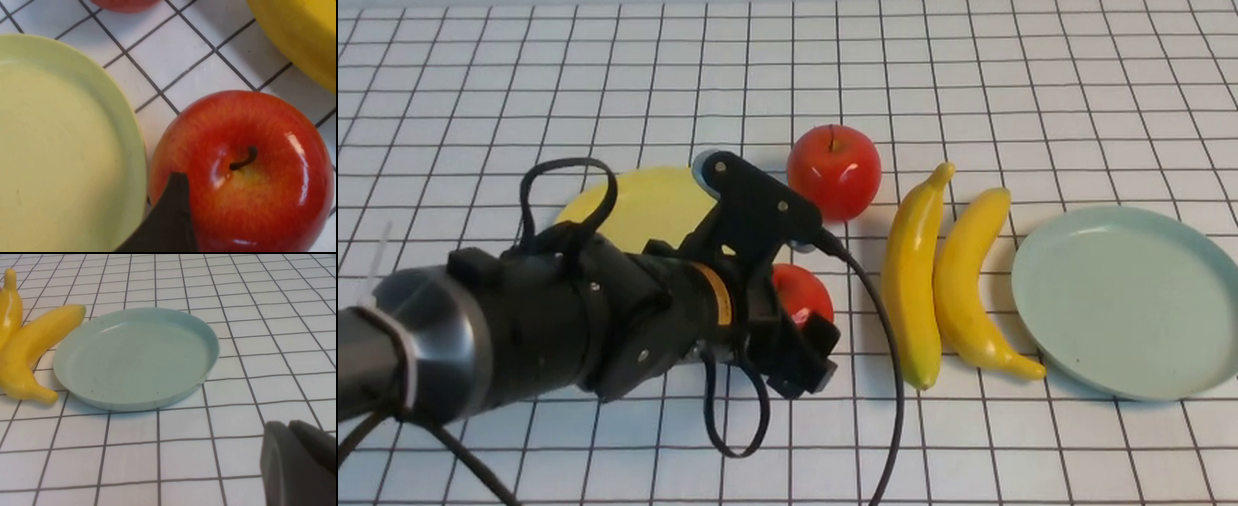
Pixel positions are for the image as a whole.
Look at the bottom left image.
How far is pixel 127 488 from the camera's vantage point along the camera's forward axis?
0.814 ft

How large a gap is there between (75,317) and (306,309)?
0.320 metres

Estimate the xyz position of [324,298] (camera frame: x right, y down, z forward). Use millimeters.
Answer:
(241, -127, 477)

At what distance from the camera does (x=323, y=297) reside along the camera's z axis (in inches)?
18.97

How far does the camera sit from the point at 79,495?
24.4 centimetres

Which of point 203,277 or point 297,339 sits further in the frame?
point 203,277

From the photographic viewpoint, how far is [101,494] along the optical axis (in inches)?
9.64

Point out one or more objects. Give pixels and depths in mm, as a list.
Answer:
- banana [32,353]: 350 mm

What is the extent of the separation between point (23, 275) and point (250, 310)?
39.6 cm

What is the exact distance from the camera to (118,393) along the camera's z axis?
12.86 inches

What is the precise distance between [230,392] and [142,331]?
153mm

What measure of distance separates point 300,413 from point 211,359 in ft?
0.355

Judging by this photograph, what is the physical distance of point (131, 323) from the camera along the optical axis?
428 millimetres

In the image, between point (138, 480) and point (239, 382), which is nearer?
point (138, 480)

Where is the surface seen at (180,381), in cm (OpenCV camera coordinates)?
(1.8, -0.2, 33.8)

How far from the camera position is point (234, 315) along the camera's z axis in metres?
0.447

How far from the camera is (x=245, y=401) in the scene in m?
0.318
